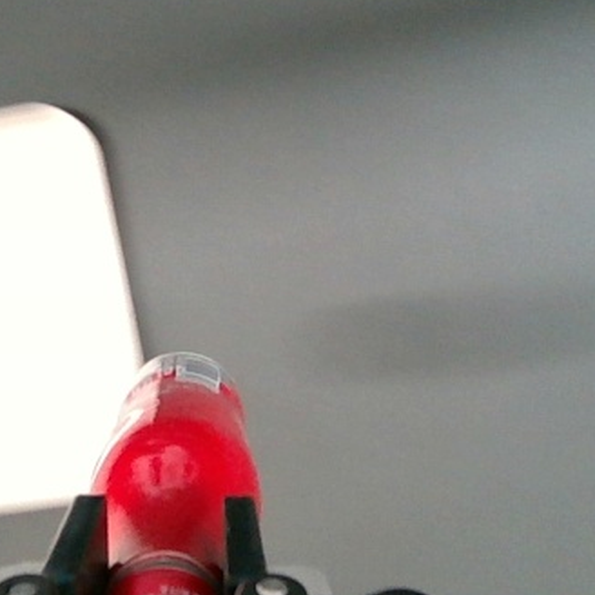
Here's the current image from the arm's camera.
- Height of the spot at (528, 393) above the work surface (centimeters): 0
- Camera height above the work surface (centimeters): 45
